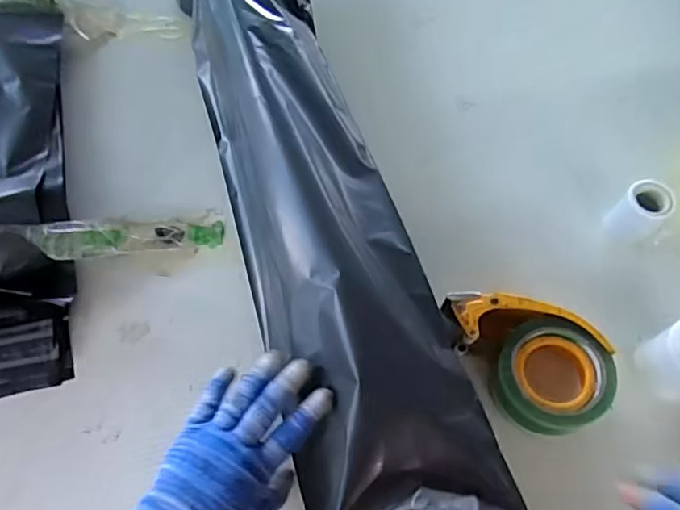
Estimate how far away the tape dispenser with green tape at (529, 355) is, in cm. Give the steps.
Edge pixels: (456, 348), (614, 349)
True size ≈ 15.1 cm
Size in the image = √((614 - 456)² + (349 - 348)²) = 158 px
Focal length ≈ 570 px
Distance = focal length · true size / size in the image = 570 · 15.1 / 158 = 54.5 cm
